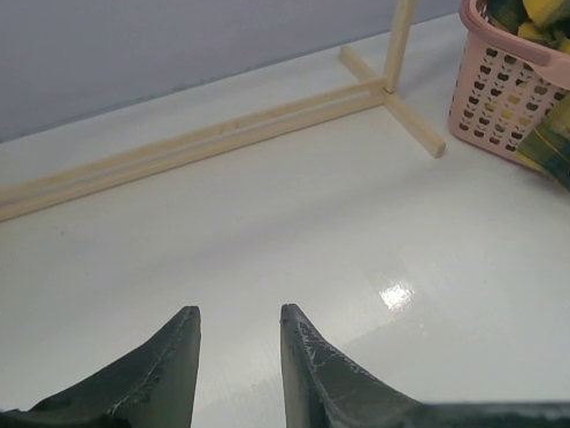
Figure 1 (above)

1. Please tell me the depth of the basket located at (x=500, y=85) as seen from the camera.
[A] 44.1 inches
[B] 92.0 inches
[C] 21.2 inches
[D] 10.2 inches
[C]
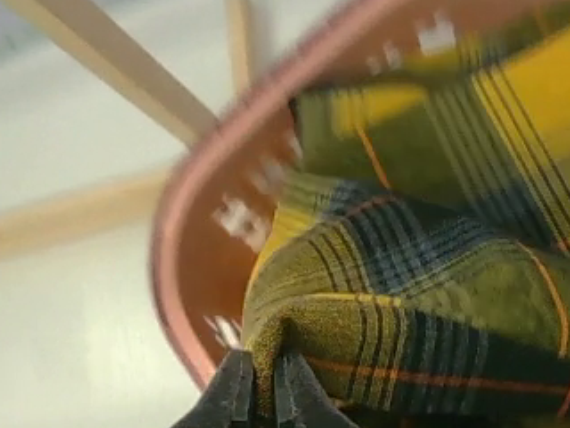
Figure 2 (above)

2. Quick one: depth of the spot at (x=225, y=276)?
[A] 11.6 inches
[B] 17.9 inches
[A]
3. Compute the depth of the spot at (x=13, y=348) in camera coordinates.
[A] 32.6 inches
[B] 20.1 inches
[B]
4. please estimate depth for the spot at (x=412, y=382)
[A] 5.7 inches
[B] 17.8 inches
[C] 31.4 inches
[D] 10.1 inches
[A]
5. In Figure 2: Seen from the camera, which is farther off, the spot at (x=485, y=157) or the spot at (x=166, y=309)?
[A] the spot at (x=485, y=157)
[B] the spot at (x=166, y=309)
[B]
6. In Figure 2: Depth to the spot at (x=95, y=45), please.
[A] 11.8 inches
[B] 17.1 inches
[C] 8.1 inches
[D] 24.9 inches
[A]
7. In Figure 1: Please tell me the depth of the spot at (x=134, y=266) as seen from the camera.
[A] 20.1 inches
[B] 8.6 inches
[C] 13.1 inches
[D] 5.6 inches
[A]
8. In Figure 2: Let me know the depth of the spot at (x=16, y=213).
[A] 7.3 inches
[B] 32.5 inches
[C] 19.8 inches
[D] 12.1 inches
[C]
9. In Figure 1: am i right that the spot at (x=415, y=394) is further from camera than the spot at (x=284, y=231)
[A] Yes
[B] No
[B]
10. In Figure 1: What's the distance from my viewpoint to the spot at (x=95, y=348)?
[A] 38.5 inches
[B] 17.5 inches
[B]
